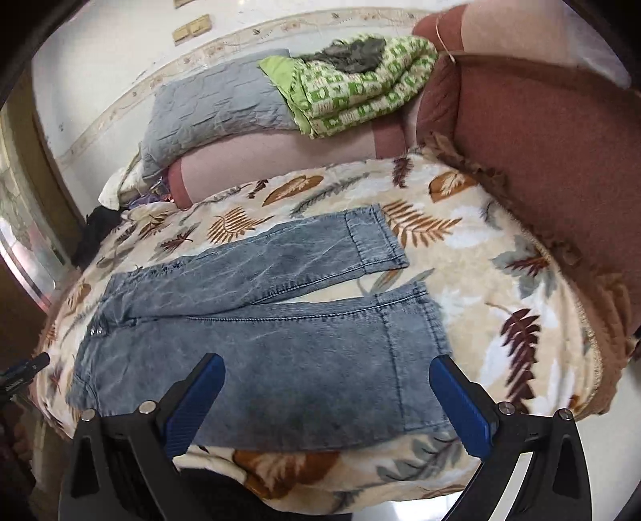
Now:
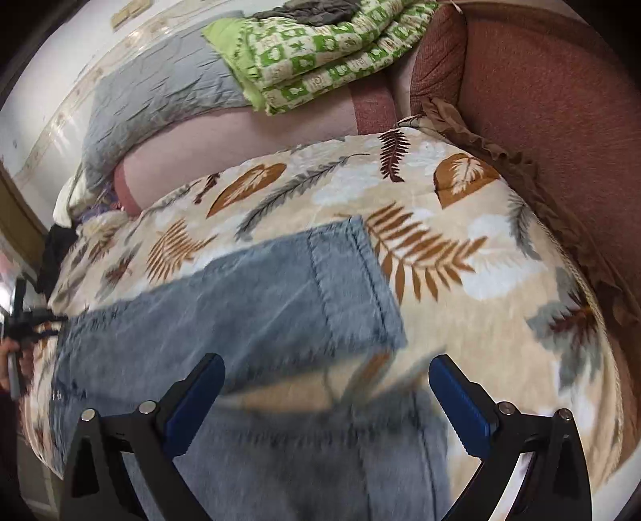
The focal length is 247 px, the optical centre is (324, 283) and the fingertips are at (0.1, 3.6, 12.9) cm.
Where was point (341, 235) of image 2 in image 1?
[366, 213]
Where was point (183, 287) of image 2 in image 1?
[249, 243]
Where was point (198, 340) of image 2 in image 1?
[269, 263]
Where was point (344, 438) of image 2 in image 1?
[373, 309]
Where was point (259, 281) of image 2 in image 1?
[311, 236]
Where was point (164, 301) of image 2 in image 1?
[231, 251]
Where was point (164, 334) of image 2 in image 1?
[234, 268]
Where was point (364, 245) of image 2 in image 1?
[381, 219]
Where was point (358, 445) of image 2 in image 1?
[382, 312]
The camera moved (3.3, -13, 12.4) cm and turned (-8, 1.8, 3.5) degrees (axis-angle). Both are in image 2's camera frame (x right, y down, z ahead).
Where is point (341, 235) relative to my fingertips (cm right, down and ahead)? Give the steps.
Same point in image 1: (366, 213)
Lens distortion: small
With the camera's turn undone = (366, 213) rotated by (8, -1.8, -3.5) degrees = (354, 172)
Shift in y = 172 - 235 = -63 px
Pixels from centre = 172 - 283 = -111 px
Depth = (focal length * move down - pixels from centre * move ahead) / shift = (247 * (-13) - (-111) * 12.4) / (-63) = (-3211 - (-1376.4)) / (-63) = -1834.6 / (-63) = 29.1 cm
Right of the camera = (x - centre x) * depth / focal length = (341 - 324) * 29.1 / 247 = 2.0 cm
Down from the camera = (y - centre y) * depth / focal length = (235 - 283) * 29.1 / 247 = -5.7 cm
From the fingertips = (right, down, depth) - fingertips = (2.0, -5.7, 29.1) - (0.1, 3.6, 12.9) = (1.9, -9.3, 16.2) cm
Would closing now pinch that exact spot? no
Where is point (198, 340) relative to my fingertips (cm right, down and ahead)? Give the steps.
Same point in image 1: (269, 263)
Lens distortion: large, but it has little effect on this depth
With the camera's turn undone = (269, 263) rotated by (8, -1.8, -3.5) degrees = (257, 231)
Shift in y = 231 - 340 = -109 px
Pixels from centre = 231 - 283 = -52 px
Depth = (focal length * move down - pixels from centre * move ahead) / shift = (247 * (-13) - (-52) * 12.4) / (-109) = (-3211 - (-644.8)) / (-109) = -2566.2 / (-109) = 23.5 cm
Right of the camera ≈ -13.5 cm
Down from the camera ≈ 6.1 cm
From the fingertips = (right, down, depth) - fingertips = (-13.5, 6.1, 23.5) - (0.1, 3.6, 12.9) = (-13.6, 2.5, 10.6) cm
Would closing now pinch that exact spot? no
